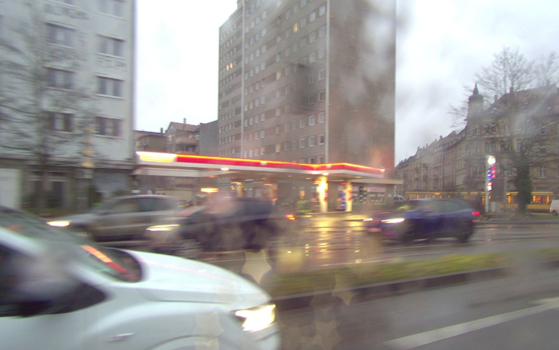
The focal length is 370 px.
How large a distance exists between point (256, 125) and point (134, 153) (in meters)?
38.0

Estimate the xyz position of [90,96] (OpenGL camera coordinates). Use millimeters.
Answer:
(-13057, 5218, -26614)

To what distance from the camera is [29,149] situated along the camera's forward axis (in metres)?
19.9

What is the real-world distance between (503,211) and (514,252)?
33528mm

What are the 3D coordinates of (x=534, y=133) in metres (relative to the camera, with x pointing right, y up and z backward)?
(23.12, 3.63, -33.16)

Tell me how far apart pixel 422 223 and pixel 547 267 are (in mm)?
5079

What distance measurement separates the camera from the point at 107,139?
2699 cm

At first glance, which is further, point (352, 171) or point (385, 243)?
point (352, 171)

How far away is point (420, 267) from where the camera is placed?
6.65 metres

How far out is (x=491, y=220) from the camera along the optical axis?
32.4 m

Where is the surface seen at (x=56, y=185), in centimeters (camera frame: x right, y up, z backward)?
(-1475, -71, -2530)

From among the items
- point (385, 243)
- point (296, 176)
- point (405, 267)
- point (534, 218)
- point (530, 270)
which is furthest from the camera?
point (534, 218)

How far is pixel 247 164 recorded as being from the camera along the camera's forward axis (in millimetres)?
31034

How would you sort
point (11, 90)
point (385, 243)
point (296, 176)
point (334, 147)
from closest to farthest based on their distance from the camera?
point (296, 176)
point (385, 243)
point (11, 90)
point (334, 147)

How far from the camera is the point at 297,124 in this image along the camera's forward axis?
5655 millimetres

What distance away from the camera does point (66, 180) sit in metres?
25.7

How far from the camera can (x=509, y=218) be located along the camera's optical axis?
3171 centimetres

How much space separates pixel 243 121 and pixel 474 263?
6380 cm

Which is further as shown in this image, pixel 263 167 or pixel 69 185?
pixel 263 167

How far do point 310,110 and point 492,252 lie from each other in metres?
5.74

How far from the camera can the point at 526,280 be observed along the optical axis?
6.82 metres

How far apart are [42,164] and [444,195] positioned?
33208mm

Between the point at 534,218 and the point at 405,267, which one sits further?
the point at 534,218
